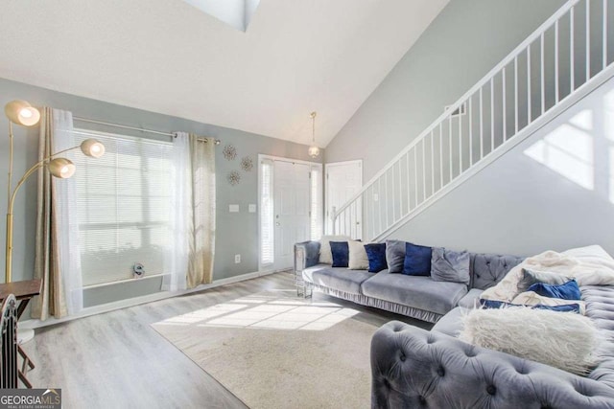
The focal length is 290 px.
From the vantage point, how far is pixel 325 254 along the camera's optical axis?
409 centimetres

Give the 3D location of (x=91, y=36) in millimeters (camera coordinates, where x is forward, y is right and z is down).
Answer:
(2920, -2182, -1701)

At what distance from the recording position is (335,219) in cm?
478

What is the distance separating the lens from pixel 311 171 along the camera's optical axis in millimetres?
6188

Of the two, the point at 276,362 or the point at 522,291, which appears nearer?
the point at 522,291

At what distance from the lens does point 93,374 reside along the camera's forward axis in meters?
2.22

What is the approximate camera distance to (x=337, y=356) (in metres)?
2.44

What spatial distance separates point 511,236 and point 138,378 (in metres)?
3.53

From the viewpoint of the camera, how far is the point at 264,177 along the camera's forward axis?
17.5 feet

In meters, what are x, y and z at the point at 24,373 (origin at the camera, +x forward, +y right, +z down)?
(2.11, -2.07, 1.23)

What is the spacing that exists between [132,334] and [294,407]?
196 centimetres

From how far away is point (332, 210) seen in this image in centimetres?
476

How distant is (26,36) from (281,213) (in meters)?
3.98

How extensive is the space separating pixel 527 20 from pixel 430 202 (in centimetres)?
297

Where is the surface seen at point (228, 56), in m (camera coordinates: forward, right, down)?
(3.71, -1.00, -1.91)

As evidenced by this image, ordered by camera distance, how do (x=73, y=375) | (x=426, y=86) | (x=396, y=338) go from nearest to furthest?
(x=396, y=338), (x=73, y=375), (x=426, y=86)

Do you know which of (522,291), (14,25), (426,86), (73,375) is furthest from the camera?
(426,86)

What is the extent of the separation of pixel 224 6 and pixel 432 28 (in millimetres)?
3353

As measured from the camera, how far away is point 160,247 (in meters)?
4.05

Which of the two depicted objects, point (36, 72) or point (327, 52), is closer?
point (36, 72)

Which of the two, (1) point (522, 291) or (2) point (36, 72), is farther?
(2) point (36, 72)

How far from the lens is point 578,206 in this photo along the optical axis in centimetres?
252

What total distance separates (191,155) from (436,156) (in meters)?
3.86
